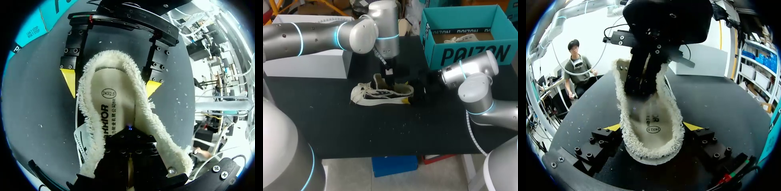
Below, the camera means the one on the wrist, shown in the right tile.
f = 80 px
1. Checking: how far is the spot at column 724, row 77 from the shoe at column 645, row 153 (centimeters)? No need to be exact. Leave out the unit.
48
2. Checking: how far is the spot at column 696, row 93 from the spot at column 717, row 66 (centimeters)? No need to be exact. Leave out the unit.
25
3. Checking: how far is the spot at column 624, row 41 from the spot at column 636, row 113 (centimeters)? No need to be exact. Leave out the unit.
10
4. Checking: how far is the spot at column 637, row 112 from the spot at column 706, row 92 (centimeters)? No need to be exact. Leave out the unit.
20
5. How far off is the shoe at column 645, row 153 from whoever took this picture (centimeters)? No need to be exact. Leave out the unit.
6
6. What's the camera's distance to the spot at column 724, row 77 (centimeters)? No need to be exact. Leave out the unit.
33
